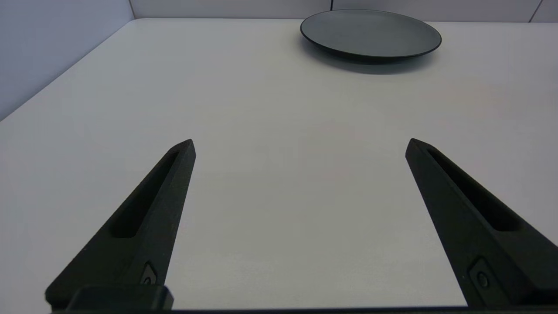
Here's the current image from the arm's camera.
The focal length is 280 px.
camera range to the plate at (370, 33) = 49.3cm
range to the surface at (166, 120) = 31.1cm
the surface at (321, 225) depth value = 20.9cm
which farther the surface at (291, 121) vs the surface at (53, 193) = The surface at (291, 121)
